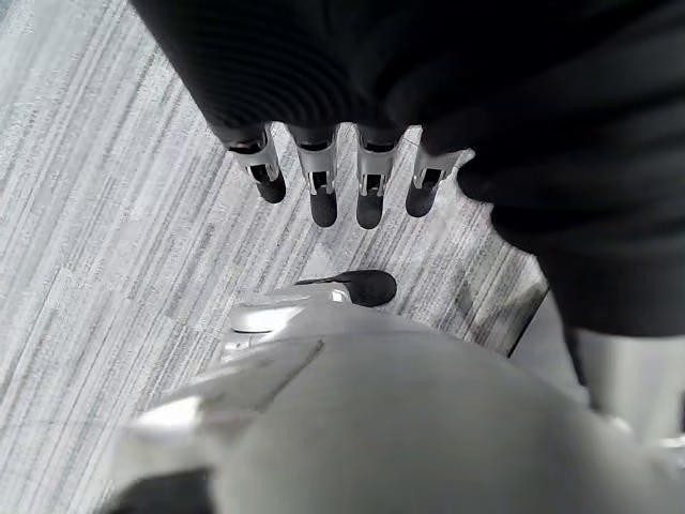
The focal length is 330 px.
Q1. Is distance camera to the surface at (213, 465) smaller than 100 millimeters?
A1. yes

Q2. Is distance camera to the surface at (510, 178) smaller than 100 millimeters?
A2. yes

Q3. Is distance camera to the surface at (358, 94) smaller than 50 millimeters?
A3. no

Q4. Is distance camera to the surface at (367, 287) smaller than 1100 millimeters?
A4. yes

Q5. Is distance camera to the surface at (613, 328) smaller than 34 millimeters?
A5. no

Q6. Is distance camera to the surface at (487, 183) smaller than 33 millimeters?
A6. no

